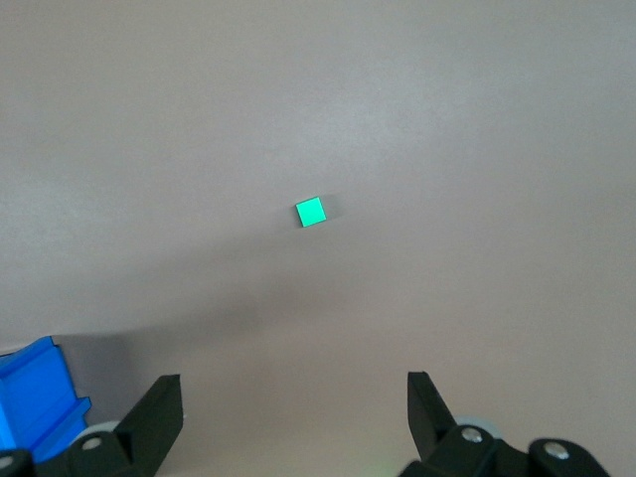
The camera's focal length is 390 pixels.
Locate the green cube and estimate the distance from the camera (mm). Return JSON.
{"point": [311, 211], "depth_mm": 573}
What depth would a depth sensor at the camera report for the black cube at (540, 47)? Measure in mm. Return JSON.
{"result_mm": null}
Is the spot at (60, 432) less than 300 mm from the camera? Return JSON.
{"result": false}
